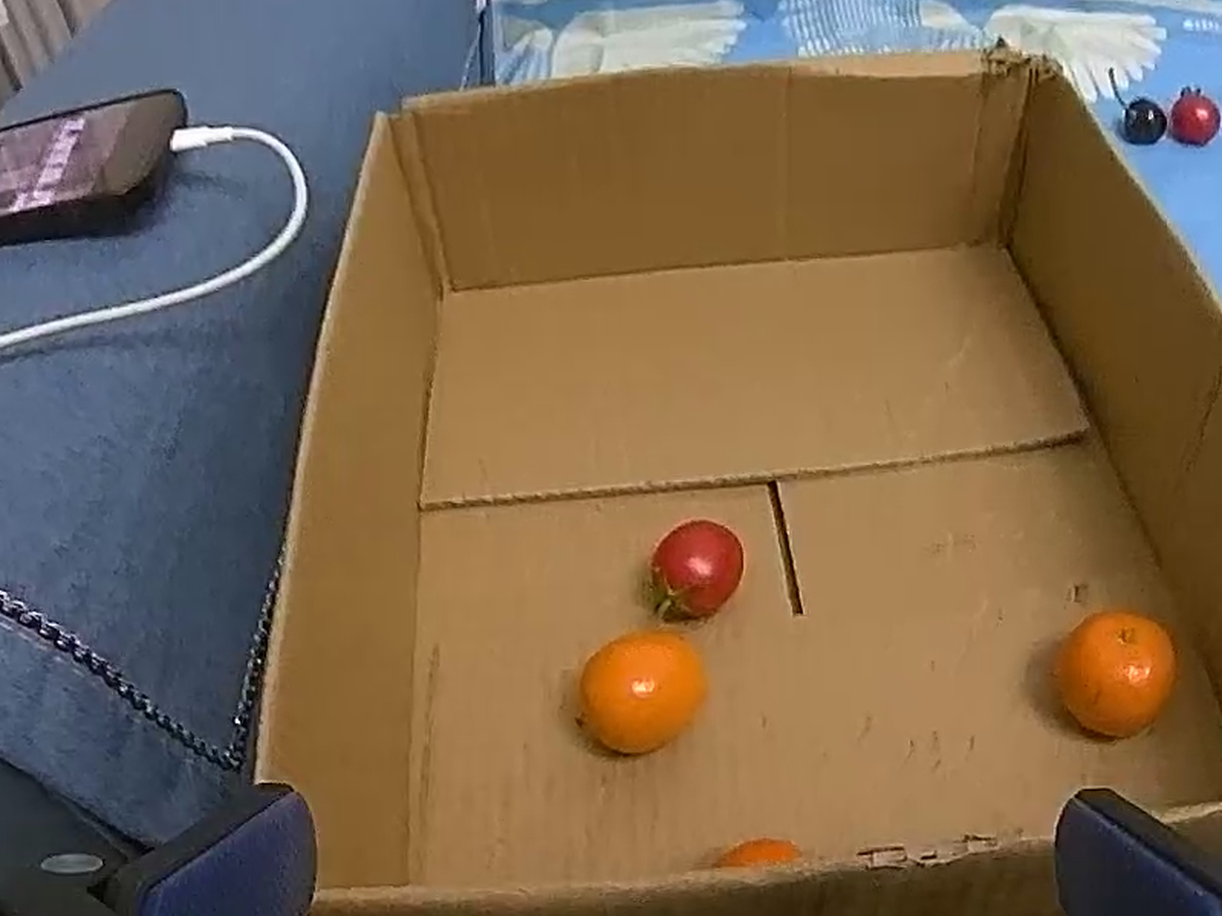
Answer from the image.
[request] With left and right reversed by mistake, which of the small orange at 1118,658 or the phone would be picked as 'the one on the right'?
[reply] The phone
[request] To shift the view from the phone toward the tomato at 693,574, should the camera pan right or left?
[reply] Right
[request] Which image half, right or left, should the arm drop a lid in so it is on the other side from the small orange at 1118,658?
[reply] Left
